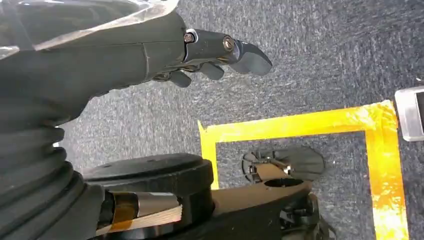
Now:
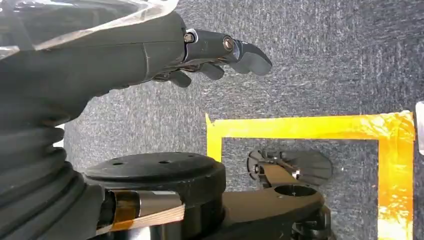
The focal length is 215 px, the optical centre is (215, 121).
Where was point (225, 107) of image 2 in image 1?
[216, 112]
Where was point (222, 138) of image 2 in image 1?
[216, 144]
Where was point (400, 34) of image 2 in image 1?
[372, 29]
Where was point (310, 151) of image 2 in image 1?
[301, 148]
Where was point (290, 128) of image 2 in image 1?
[280, 127]
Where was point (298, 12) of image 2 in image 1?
[277, 16]
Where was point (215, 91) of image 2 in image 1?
[205, 98]
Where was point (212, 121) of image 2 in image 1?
[204, 128]
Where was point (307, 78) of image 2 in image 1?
[291, 78]
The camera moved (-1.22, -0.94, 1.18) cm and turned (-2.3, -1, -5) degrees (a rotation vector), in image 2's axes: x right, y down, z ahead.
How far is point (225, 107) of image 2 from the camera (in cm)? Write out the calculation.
In image 1: (216, 112)
Lens distortion: small
Corrected for the turn = (216, 112) rotated by (2.3, 1, 5) degrees = (221, 104)
Disparity in x = 221 - 225 = -4 px, too small to triangulate
Depth ≈ 66.0 cm
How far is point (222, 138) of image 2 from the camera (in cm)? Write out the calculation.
In image 1: (216, 144)
Lens distortion: small
Corrected for the turn = (216, 144) rotated by (2.3, 1, 5) degrees = (218, 135)
Disparity in x = 218 - 222 = -4 px, too small to triangulate
Depth ≈ 66.1 cm
